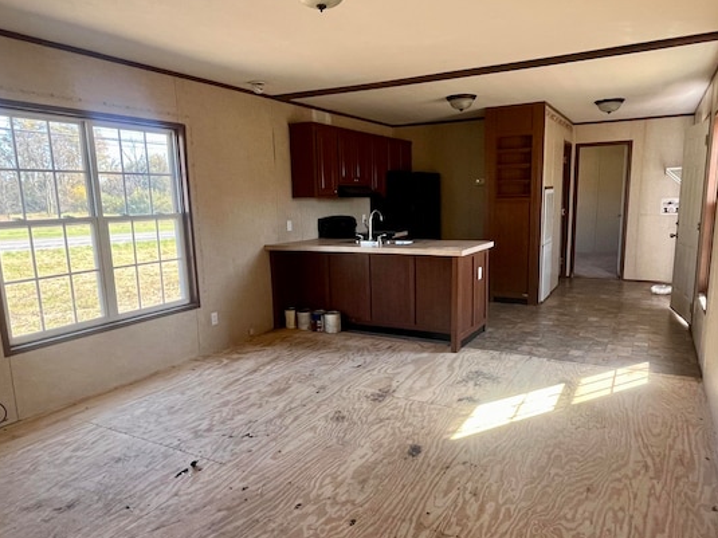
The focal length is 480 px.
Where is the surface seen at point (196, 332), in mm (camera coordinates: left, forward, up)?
(1516, 4533, -597)

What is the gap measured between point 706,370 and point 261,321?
13.4 feet

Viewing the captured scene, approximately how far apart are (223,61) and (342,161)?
2.29m

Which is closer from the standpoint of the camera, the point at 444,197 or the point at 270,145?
the point at 270,145

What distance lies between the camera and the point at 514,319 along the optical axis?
545 cm

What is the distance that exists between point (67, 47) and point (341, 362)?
122 inches

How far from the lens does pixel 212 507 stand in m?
2.24

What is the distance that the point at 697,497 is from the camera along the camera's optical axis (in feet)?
6.95

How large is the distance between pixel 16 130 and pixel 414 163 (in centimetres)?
547

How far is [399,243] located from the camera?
16.5 feet

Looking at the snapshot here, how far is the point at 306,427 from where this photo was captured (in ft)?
9.84

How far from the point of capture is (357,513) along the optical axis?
2.15 m

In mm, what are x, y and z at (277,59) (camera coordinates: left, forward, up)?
(646, 3913, 1662)

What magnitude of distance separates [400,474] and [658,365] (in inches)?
105

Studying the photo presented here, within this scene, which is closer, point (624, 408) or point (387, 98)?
point (624, 408)

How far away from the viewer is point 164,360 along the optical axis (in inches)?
166

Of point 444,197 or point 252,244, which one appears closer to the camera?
point 252,244

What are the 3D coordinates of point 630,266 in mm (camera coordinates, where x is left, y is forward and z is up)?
(-4357, 7467, 39)

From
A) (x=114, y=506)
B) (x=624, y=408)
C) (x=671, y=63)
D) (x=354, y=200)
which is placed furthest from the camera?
(x=354, y=200)

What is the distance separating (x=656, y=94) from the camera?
5.33m

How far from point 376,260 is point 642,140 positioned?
5.02m

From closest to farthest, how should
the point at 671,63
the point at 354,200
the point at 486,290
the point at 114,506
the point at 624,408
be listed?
the point at 114,506 < the point at 624,408 < the point at 671,63 < the point at 486,290 < the point at 354,200

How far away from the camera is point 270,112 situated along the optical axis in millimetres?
5294
